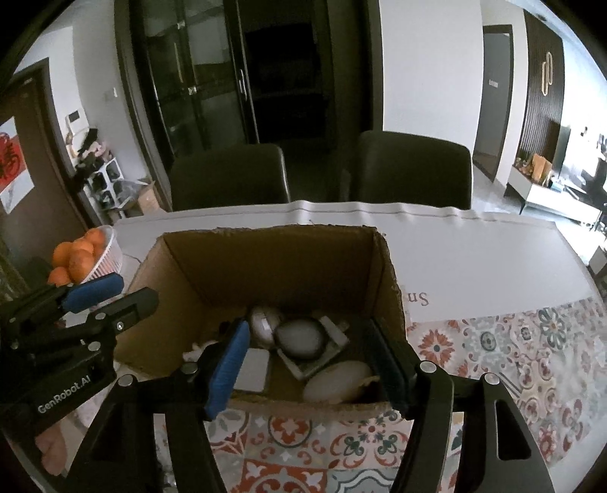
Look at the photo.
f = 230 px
the patterned bench @ 493,349 range from camera ... 0.235 metres
the surface at 211,178 range from camera ... 0.558 metres
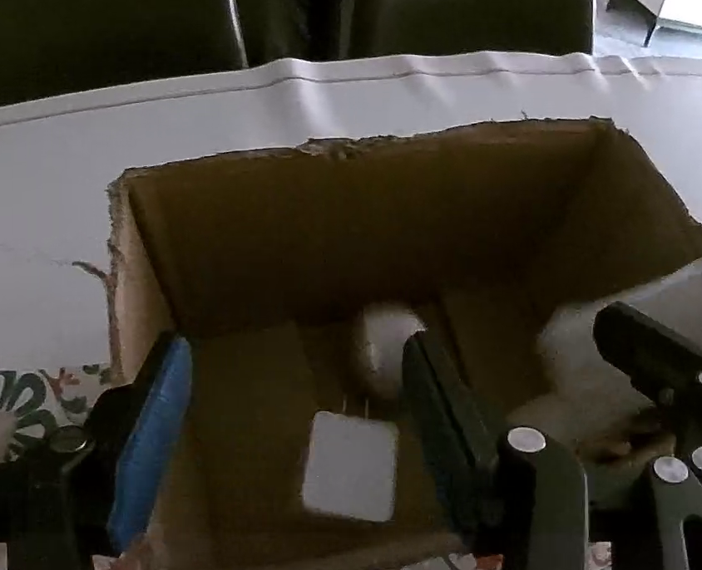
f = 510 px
the surface at 368,241 range from camera ... 0.244 metres
the surface at 302,7 range from camera ... 1.429 metres
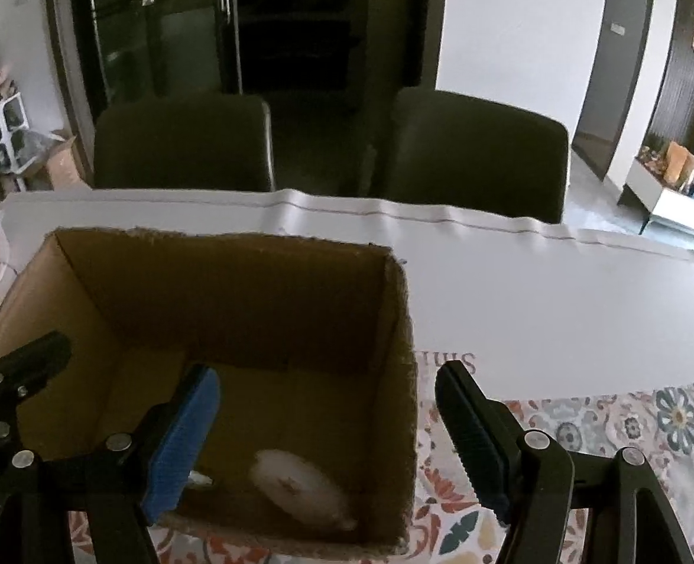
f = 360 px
the surface at 593,206 range from camera ... 2.020 metres
the surface at 428,100 range from camera ... 0.587 metres
